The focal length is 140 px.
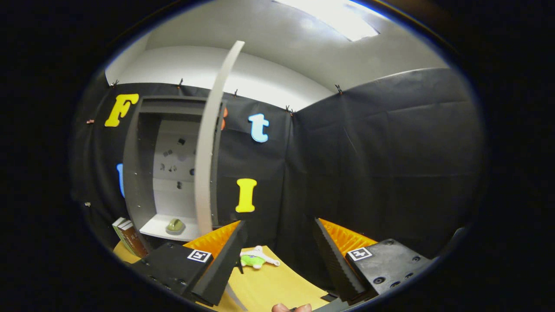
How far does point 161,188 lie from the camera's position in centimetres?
53.5

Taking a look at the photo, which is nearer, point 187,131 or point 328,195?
point 187,131

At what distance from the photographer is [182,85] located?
0.705 meters

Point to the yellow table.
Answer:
(273,286)

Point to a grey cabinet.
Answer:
[142, 164]

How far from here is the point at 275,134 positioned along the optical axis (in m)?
1.197

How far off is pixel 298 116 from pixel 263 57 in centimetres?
101.2

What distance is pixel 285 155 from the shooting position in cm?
123.2

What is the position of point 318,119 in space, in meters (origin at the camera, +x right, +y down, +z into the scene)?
(0.289, -0.369, 1.023)

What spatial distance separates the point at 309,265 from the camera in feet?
2.728

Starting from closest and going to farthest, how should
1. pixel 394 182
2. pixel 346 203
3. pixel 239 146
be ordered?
pixel 394 182 → pixel 346 203 → pixel 239 146

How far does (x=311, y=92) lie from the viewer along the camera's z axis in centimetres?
156.8

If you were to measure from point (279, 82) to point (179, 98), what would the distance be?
1252mm

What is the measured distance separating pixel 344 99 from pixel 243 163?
0.885 meters

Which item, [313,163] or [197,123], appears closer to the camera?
[197,123]

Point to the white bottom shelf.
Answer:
[152, 230]

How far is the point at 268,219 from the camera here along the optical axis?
3.571ft

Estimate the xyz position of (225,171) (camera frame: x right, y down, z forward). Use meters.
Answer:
(-0.391, 0.078, 0.946)

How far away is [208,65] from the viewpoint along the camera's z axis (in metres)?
0.880

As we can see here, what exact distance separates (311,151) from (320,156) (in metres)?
0.115
